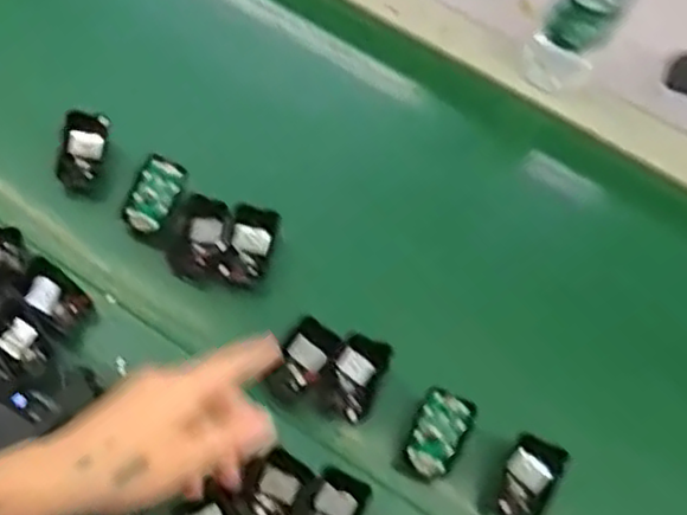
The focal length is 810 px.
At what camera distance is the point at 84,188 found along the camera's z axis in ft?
2.448

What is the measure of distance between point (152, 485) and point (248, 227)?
0.350m

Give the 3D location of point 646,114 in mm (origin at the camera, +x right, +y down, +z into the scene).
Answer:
(282, -134, 845)

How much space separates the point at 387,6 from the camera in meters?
0.875

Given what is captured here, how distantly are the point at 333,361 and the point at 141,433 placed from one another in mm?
290

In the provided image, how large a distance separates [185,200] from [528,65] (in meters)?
0.373

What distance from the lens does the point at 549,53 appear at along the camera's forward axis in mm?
864

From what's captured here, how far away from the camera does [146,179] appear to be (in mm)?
733

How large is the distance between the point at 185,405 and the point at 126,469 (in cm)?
4.8

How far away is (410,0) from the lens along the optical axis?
888mm

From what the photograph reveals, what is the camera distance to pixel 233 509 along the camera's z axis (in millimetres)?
620

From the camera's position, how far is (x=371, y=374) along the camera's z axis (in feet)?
2.314

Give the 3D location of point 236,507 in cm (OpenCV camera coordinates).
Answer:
(-8.5, 19.8, 62.4)

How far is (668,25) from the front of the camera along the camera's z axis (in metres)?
0.886

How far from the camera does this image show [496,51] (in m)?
0.871

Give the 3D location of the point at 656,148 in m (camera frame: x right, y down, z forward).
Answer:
(0.290, -0.100, 0.837)

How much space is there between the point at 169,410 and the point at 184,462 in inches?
1.16
